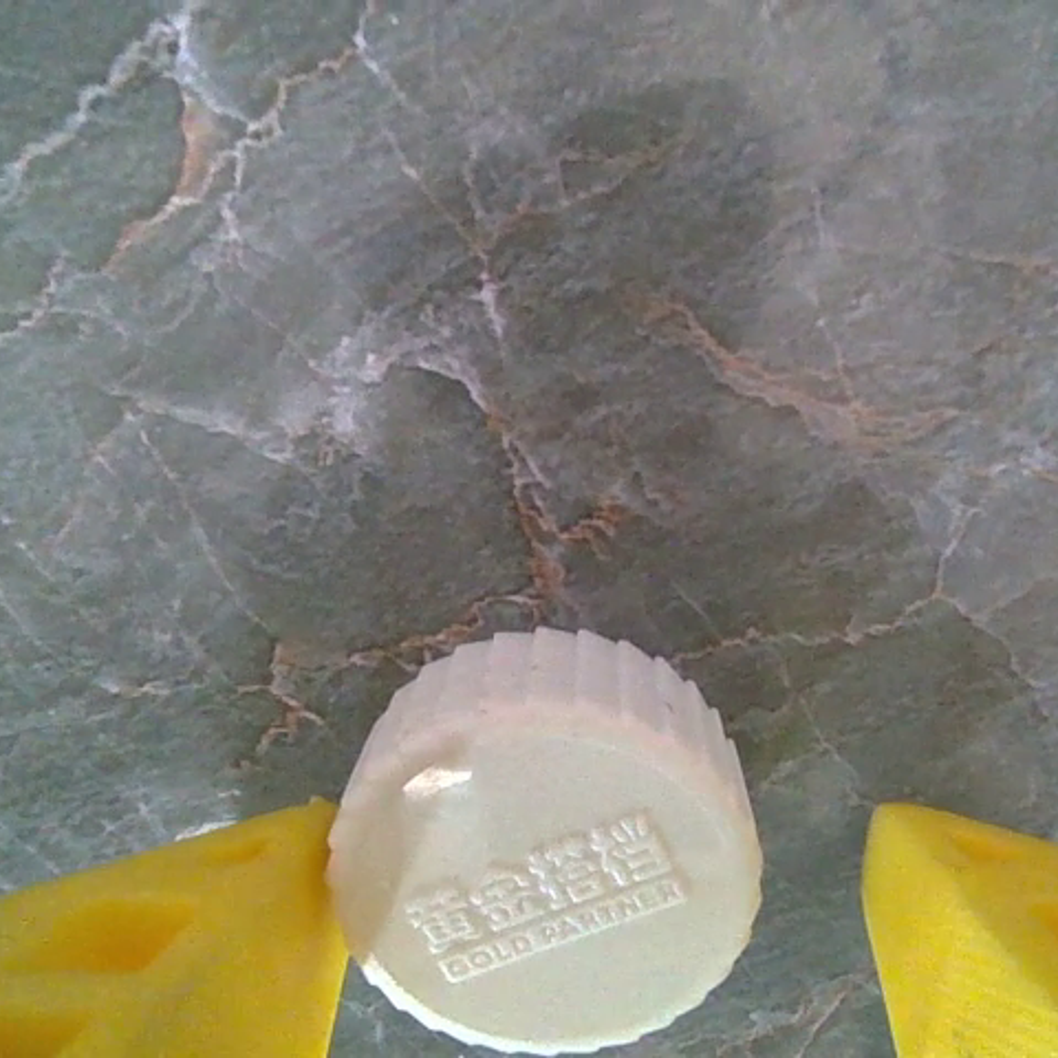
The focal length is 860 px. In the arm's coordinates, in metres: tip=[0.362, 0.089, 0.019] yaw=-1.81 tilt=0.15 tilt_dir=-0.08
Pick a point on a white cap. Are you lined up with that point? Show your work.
White cap: at (547, 854)
Spot straight below the gripper: (611, 845)
Offset right in the picture ≈ -0.005 m
Offset up in the picture ≈ 0.009 m
Picture right, in the arm's axes = (cos(yaw), sin(yaw)) = (cos(-1.81), sin(-1.81)) = (-0.237, -0.972)
Picture up, in the arm's axes = (-sin(yaw), cos(yaw)) = (0.972, -0.237)
Move = offset right * picture right + offset up * picture up = -0.005 * (-0.237, -0.972) + 0.009 * (0.972, -0.237) = (0.010, 0.003) m
Goal = tip + move = (0.362, 0.089) + (0.010, 0.003) = (0.372, 0.092) m
Distance to move = sqrt(0.010^2 + 0.003^2) = 0.010 m
Lined up (within 0.02 m)? 0.010 < 0.02, so yes
